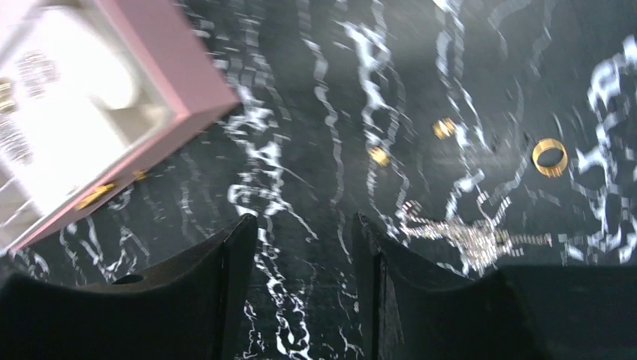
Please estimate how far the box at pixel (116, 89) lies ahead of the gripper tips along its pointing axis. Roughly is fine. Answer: It's 9 cm.
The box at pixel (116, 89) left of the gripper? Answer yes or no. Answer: yes
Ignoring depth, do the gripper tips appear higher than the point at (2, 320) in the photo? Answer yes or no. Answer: Yes.
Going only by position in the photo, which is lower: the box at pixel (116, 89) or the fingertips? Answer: The fingertips are lower in the photo.
